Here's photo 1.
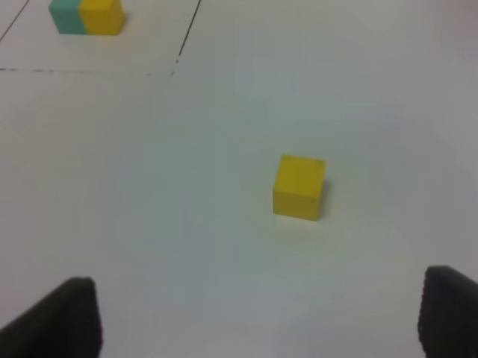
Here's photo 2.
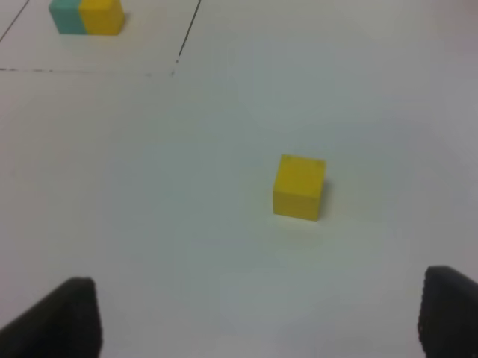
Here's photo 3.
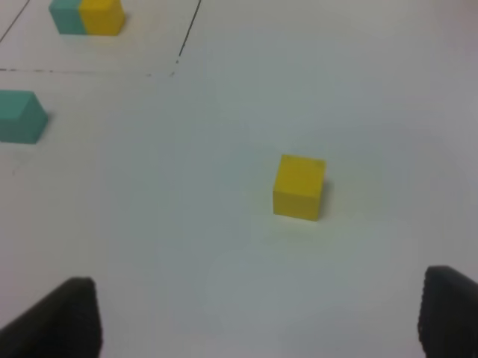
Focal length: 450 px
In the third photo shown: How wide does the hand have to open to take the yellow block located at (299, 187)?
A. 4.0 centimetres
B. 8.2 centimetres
A. 4.0 centimetres
